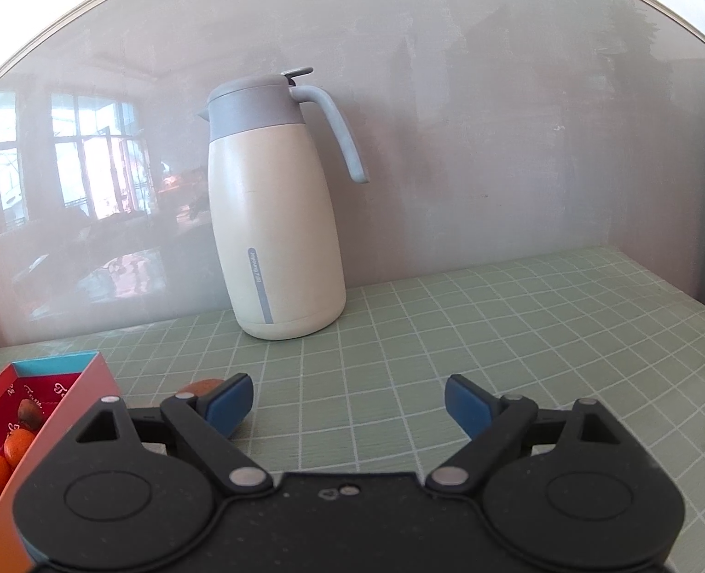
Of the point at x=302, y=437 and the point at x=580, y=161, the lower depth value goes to the point at x=302, y=437.
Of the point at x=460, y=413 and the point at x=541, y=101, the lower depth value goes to the point at x=460, y=413.
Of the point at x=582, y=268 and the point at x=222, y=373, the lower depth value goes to the point at x=222, y=373.
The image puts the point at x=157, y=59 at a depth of 13.1 inches.
